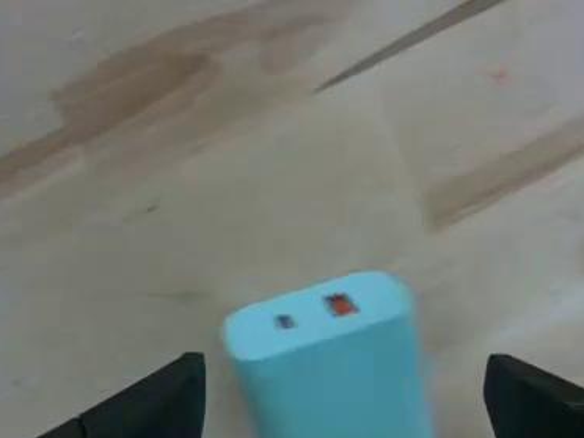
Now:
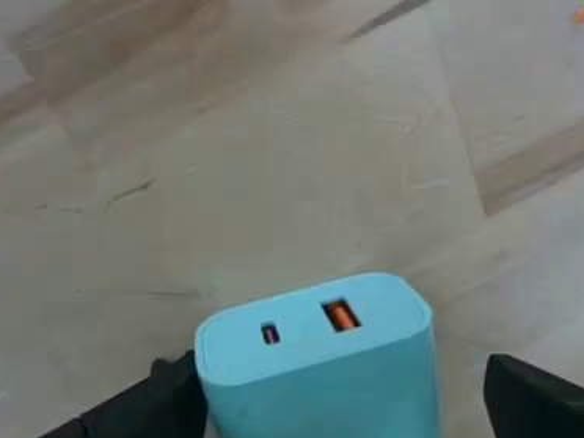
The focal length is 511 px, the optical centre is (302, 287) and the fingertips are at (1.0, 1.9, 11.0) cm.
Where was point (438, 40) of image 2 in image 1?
[384, 93]
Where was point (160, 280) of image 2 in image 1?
[169, 285]
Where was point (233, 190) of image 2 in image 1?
[226, 211]
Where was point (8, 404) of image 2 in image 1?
[36, 388]
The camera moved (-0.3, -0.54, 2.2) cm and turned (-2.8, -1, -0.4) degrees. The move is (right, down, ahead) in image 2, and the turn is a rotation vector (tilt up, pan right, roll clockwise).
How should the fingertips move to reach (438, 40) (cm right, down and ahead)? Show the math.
Same point in image 1: (384, 93)
Lens distortion: small
Corrected for the turn = (384, 93) rotated by (2.8, 1, 0.4) degrees = (396, 64)
Shift in x = 396 - 438 = -42 px
Pixels from centre = 396 - 302 = 94 px
Depth = (focal length · move right - pixels from centre · move ahead) / shift = (511 · (-0.3) - 94 · 2.2) / (-42) = (-153.3 - 206.8) / (-42) = -360.1 / (-42) = 8.6 cm
Right of the camera = (x - centre x) · depth / focal length = (438 - 302) · 8.6 / 511 = 2.3 cm
Down from the camera = (y - centre y) · depth / focal length = (40 - 287) · 8.6 / 511 = -4.2 cm
Offset = (right, down, depth) - fingertips = (2.3, -4.2, 8.6) - (1.0, 1.9, 11.0) = (1.3, -6.1, -2.4) cm
If I closed now, would that point be between the fingertips? no
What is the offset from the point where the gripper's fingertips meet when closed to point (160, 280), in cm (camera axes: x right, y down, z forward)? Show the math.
Same point in image 1: (169, 285)
Lens distortion: small
Corrected for the turn = (169, 285) rotated by (2.8, 1, 0.4) degrees = (178, 259)
Shift in y = 259 - 280 = -21 px
Pixels from centre = 259 - 287 = -28 px
Depth = (focal length · move down - pixels from centre · move ahead) / shift = (511 · (-0.54) - (-28) · 2.2) / (-21) = (-275.94 - (-61.6)) / (-21) = -214.34 / (-21) = 10.2 cm
Right of the camera = (x - centre x) · depth / focal length = (160 - 302) · 10.2 / 511 = -2.8 cm
Down from the camera = (y - centre y) · depth / focal length = (280 - 287) · 10.2 / 511 = -0.1 cm
Offset = (right, down, depth) - fingertips = (-2.8, -0.1, 10.2) - (1.0, 1.9, 11.0) = (-3.8, -2.0, -0.8) cm
If I closed now, would that point be between the fingertips? no
